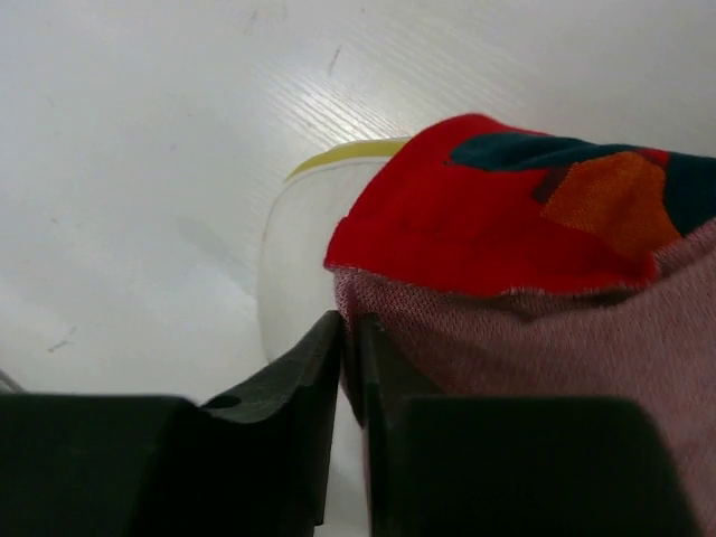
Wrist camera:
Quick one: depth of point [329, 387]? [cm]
11.8cm
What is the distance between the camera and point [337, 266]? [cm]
14.1cm
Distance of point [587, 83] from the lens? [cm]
23.7cm
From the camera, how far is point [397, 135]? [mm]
269mm
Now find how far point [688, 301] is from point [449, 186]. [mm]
82mm
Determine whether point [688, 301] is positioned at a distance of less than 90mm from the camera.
no
